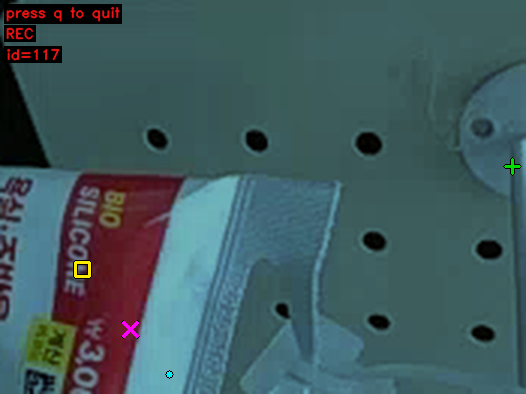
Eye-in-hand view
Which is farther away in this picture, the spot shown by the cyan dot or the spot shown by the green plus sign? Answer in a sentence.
Seen from the camera, of the spot shown by the cyan dot and the spot shown by the green plus sign the further one is the spot shown by the green plus sign.
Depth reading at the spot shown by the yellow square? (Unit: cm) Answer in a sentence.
As far as I can tell, the spot shown by the yellow square is 9.9 centimetres from the camera.
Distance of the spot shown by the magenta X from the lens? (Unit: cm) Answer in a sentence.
From where the picture was taken, the spot shown by the magenta X is about 9.5 centimetres away.
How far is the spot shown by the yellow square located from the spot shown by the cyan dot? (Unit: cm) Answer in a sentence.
The straight-line distance between the spot shown by the yellow square and the spot shown by the cyan dot is 2.1 centimetres.
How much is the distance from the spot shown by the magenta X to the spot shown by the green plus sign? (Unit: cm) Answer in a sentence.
Measured in 3D, the distance from the spot shown by the magenta X to the spot shown by the green plus sign is 8.4 centimetres.
